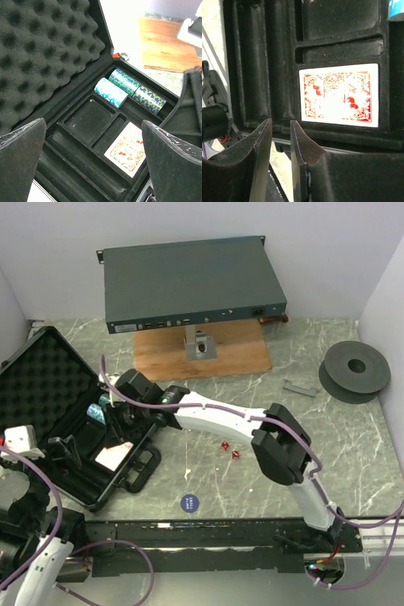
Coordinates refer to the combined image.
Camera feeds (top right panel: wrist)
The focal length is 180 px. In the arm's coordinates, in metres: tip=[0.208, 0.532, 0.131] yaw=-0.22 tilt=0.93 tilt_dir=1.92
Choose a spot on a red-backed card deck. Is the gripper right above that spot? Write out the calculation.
Red-backed card deck: pixel (339, 94)
Where the gripper would land: (324, 108)
Error right in the image ≈ 0.018 m
Error up in the image ≈ 0.018 m
Image right, in the arm's axes = (cos(yaw), sin(yaw)) = (cos(-0.22), sin(-0.22)) = (0.976, -0.218)
Image up, in the arm's axes = (-sin(yaw), cos(yaw)) = (0.218, 0.976)
Move = error right × image right + error up × image up = 0.018 × (0.976, -0.218) + 0.018 × (0.218, 0.976) = (0.021, 0.014) m
Goal = tip + move = (0.208, 0.532) + (0.021, 0.014) = (0.229, 0.546) m
Length of the move = √(0.021² + 0.014²) = 0.025 m
Lined up (within 0.02 m)? 0.025 ≥ 0.02, so no
